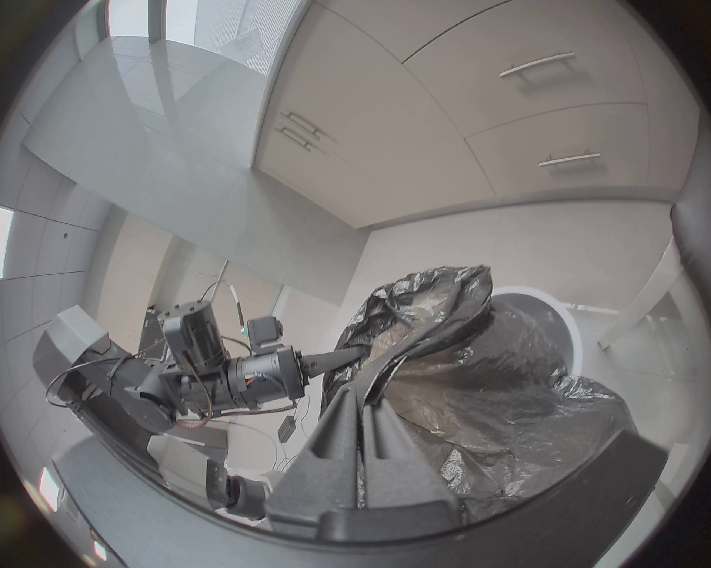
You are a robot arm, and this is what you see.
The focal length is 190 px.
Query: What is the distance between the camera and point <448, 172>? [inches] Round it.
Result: About 19 inches from the camera.
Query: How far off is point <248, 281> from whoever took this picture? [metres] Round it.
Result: Point <248, 281> sits about 2.16 metres away.
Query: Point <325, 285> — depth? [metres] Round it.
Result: Somewhere near 1.06 metres.
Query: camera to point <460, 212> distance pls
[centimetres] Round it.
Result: Around 70 centimetres.
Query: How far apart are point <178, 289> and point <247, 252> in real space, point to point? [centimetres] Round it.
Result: It's about 209 centimetres.
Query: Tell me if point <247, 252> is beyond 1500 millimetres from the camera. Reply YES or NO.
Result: NO.
